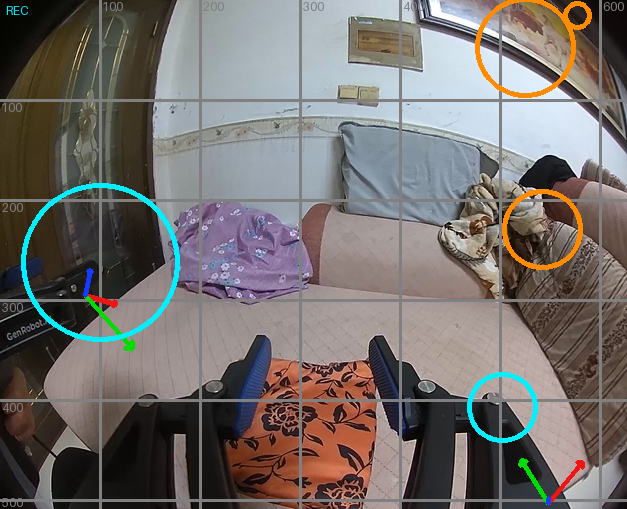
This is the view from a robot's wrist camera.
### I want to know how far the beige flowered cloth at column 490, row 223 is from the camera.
I'd estimate 68.1 cm.

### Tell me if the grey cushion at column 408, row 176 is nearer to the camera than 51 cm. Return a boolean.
false

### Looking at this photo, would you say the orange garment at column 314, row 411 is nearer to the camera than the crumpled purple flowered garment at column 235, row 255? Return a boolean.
true

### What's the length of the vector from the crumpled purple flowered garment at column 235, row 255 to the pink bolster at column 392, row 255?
About 49.9 cm.

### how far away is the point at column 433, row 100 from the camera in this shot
Looks like 72.6 cm.

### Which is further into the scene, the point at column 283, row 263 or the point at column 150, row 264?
The point at column 150, row 264, it's more distant.

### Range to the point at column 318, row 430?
Depth: 28.3 cm.

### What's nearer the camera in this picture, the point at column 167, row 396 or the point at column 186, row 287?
The closer one is the point at column 167, row 396.

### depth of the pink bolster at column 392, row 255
Approximately 75.1 cm.

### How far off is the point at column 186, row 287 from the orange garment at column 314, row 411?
Around 58.7 cm.

